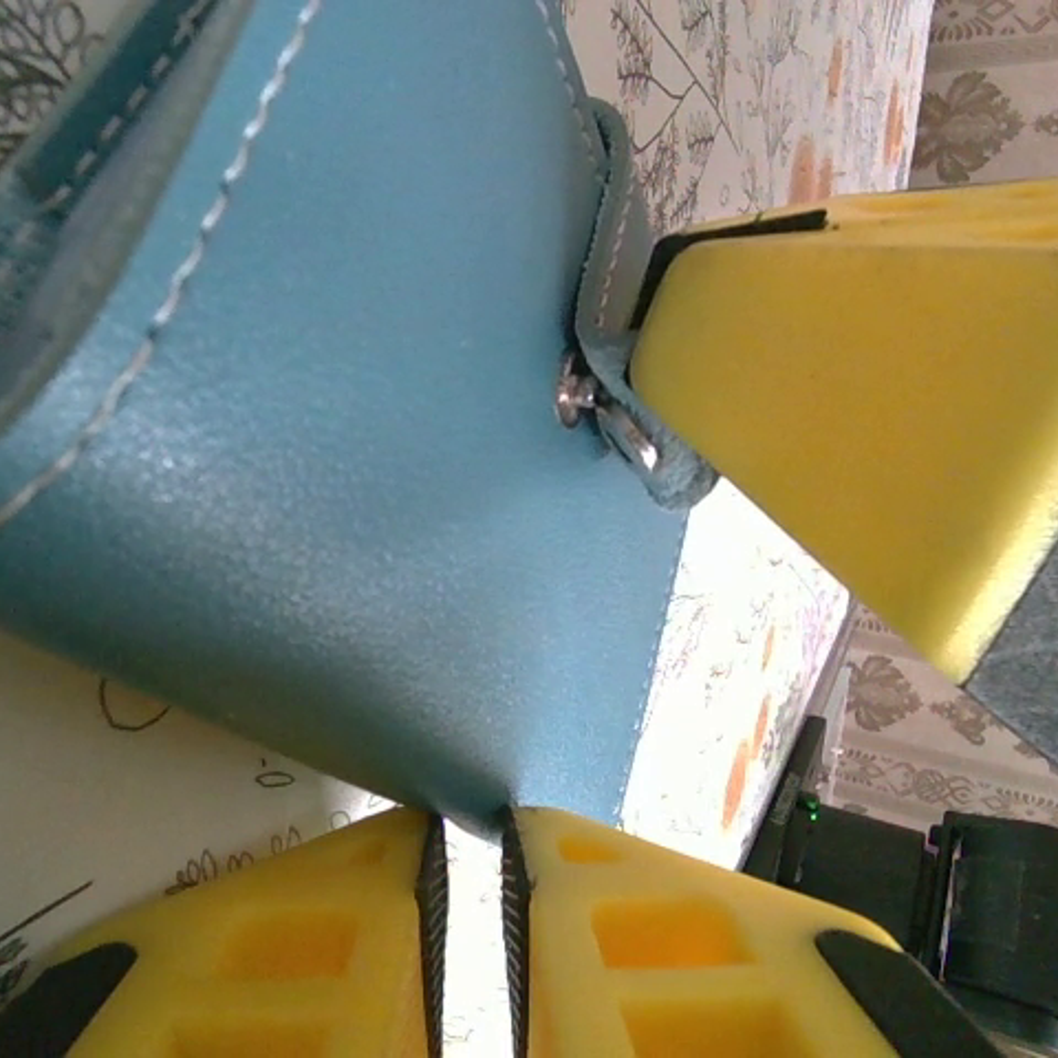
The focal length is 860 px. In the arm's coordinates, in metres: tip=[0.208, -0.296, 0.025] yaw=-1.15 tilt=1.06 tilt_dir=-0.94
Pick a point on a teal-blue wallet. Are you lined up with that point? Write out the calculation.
Teal-blue wallet: at (208, 419)
Going straight down, the gripper lands at: (473, 844)
Gap right in the image ≈ -0.036 m
Gap up in the image ≈ 0.052 m
Image right, in the arm's axes = (cos(yaw), sin(yaw)) = (cos(-1.15), sin(-1.15)) = (0.408, -0.913)
Image up, in the arm's axes = (-sin(yaw), cos(yaw)) = (0.913, 0.408)
Move = gap right × image right + gap up × image up = -0.036 × (0.408, -0.913) + 0.052 × (0.913, 0.408) = (0.033, 0.054) m
New position = tip + move = (0.208, -0.296) + (0.033, 0.054) = (0.241, -0.242) m
Length of the move = √(0.033² + 0.054²) = 0.063 m
Lined up (within 0.02 m)? 0.063 ≥ 0.02, so no
